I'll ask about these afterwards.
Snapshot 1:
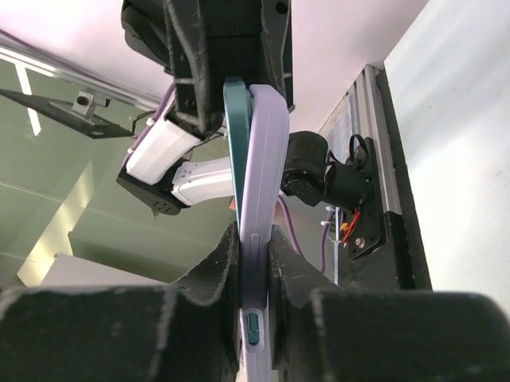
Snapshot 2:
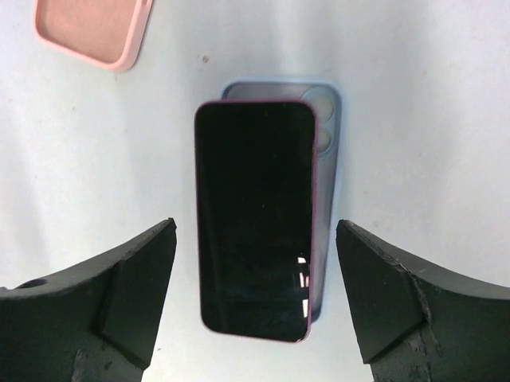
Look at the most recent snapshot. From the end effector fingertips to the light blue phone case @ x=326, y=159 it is 7 cm.
